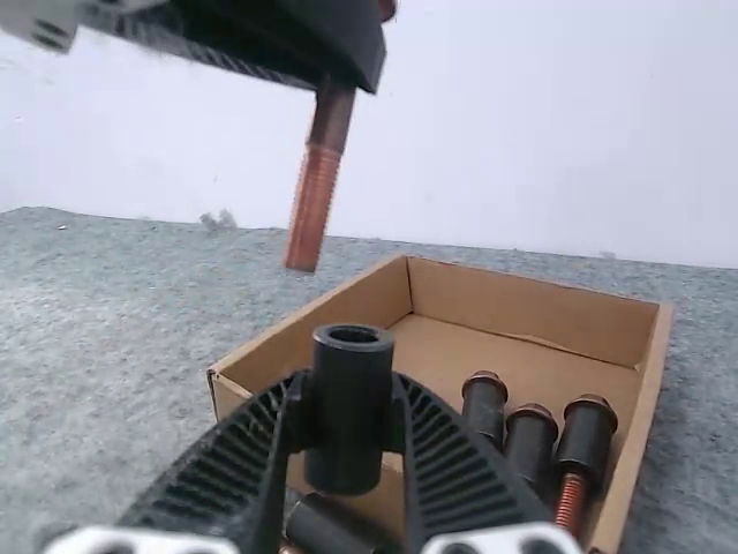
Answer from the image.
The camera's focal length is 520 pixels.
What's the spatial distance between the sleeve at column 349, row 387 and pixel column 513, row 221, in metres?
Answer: Roughly 0.335 metres.
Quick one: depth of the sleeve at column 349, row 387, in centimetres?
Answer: It's roughly 11.3 centimetres from the lens.
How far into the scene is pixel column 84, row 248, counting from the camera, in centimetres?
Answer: Its depth is about 49.4 centimetres.
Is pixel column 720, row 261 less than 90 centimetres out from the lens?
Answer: Yep.
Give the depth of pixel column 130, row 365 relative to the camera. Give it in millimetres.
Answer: Close to 300 millimetres.
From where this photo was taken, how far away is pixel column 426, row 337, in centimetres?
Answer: Roughly 30.4 centimetres.
